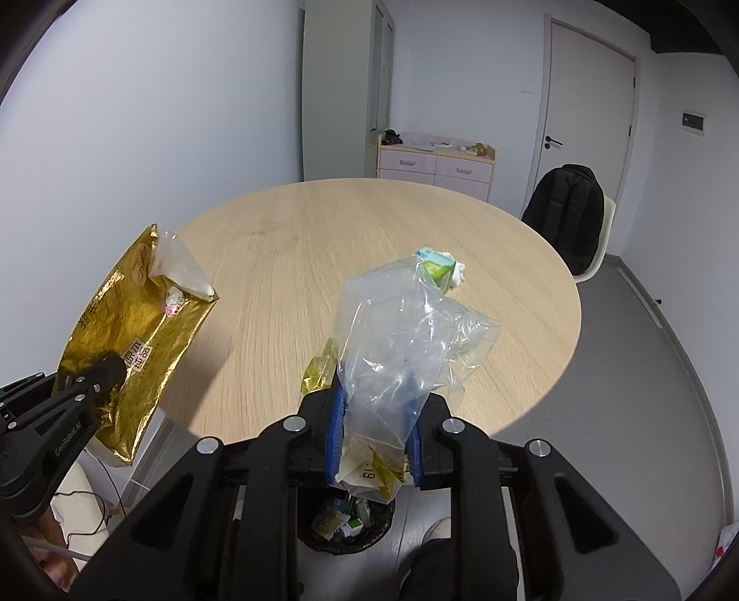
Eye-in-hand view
**between the black backpack located at (566, 213) and the black-lined bin located at (347, 523) which is further from camera**
The black backpack

**Straight-line distance, the surface at (342, 240) to the black-lined bin located at (347, 523)? Use centimetres.**
76.9 cm

**From this vantage point, how far off is the surface at (401, 302)? Use centimetres.**
10.4 cm

